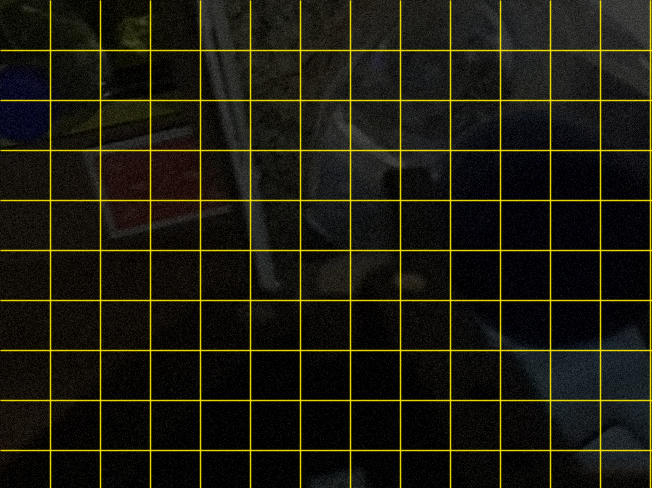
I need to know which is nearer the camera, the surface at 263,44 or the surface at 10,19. surface at 10,19
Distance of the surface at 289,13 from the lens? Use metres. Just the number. 0.654
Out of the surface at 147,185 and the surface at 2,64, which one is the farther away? surface at 147,185
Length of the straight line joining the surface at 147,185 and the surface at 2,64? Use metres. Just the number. 0.198
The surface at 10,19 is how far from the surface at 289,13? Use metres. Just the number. 0.216
